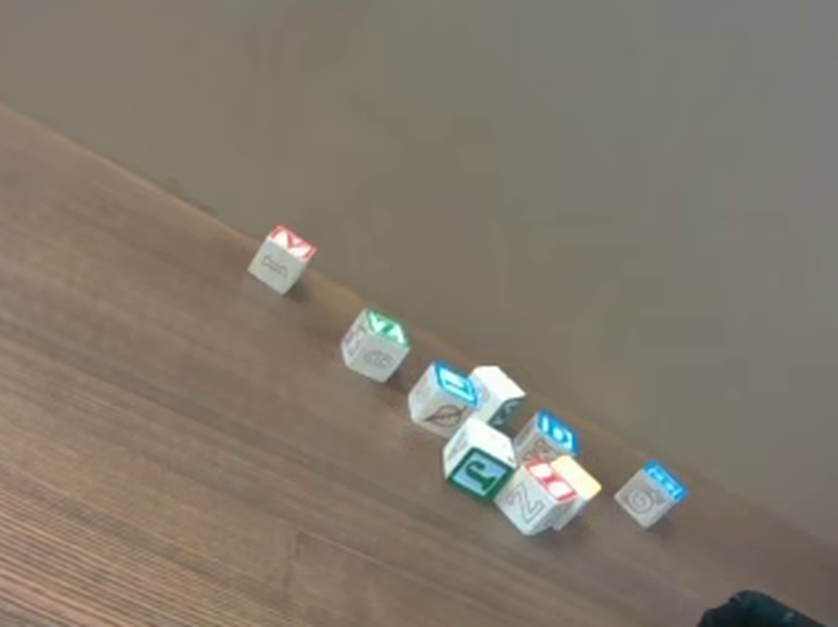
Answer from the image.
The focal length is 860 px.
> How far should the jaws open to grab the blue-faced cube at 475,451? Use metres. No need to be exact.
About 0.04 meters
